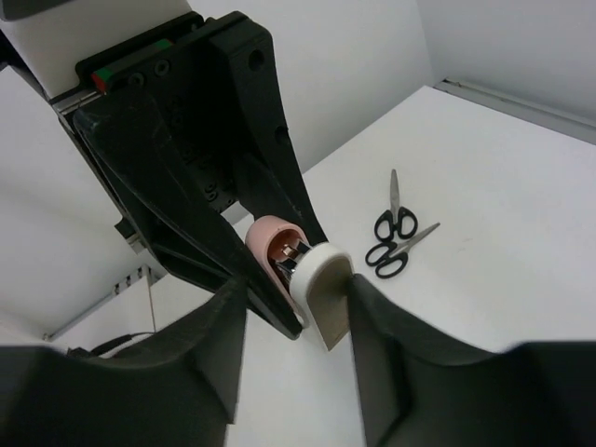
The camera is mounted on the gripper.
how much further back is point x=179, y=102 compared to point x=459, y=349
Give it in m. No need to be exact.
0.06
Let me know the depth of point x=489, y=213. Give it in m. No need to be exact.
0.49
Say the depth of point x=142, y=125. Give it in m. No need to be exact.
0.11
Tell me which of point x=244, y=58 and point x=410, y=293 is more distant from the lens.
point x=410, y=293
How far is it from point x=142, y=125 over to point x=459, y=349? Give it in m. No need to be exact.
0.11
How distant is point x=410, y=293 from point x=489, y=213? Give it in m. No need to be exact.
0.16
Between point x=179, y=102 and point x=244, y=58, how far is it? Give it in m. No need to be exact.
0.03
